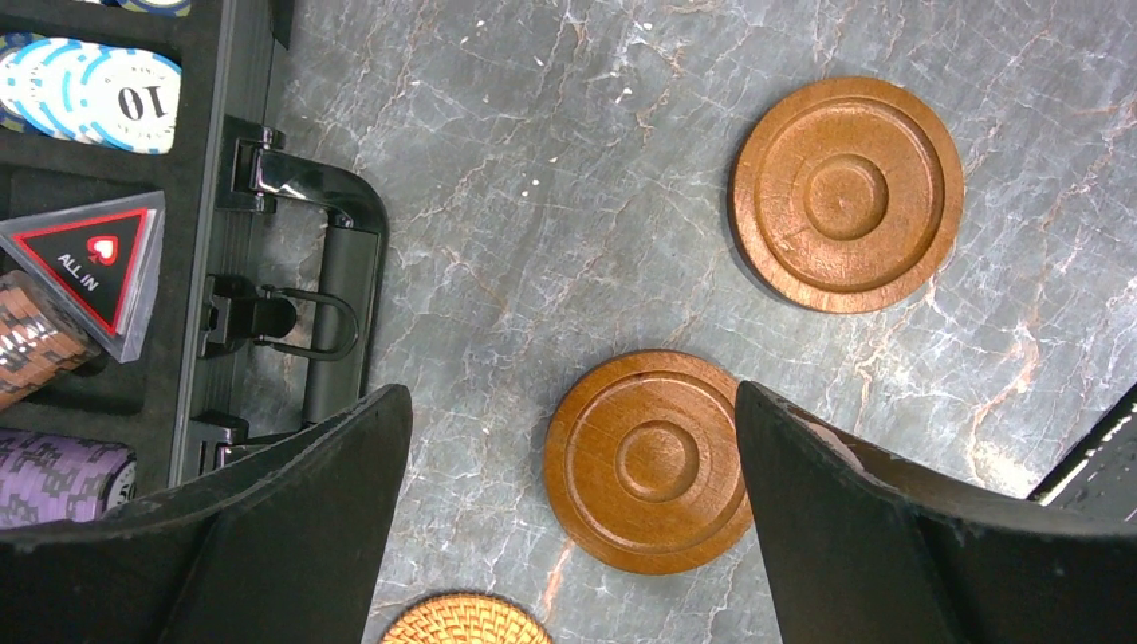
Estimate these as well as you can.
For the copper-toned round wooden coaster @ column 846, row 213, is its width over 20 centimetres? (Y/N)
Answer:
N
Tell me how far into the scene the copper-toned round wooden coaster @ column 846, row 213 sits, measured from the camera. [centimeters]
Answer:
roughly 27.4 centimetres
